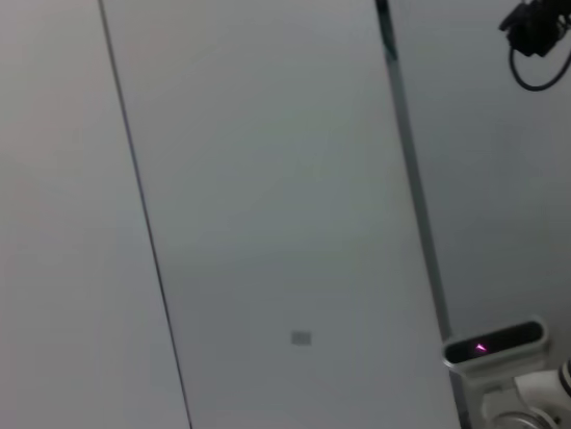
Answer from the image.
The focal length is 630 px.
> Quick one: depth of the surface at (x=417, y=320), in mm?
around 854 millimetres
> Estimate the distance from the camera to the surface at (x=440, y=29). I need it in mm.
around 1070 millimetres
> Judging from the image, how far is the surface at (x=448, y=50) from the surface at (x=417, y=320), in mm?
around 478 millimetres
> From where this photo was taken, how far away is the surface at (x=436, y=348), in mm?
around 854 millimetres
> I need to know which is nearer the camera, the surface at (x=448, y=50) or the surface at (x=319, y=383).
the surface at (x=319, y=383)
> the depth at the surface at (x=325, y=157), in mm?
around 856 millimetres
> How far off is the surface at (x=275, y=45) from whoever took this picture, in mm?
around 854 millimetres
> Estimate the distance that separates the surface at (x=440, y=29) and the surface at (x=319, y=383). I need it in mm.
around 612 millimetres
